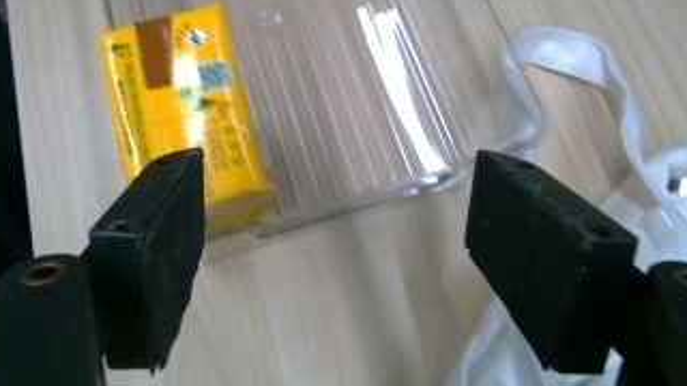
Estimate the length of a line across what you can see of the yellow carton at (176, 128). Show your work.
Real span ≈ 4.1 cm
Opposite edges: (118, 144), (247, 110)
Span in pixels = √((247 - 118)² + (144 - 110)²) = 133 px
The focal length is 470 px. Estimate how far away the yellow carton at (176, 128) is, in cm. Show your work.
Depth = focal length × real span / span in pixels = 470 × 4.1 / 133 = 14.5 cm
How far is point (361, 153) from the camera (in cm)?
25.4
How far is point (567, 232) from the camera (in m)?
0.07
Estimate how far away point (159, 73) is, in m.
0.15
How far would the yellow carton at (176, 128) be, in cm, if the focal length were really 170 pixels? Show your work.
Depth = focal length × real span / span in pixels = 170 × 4.1 / 133 = 5.2 cm
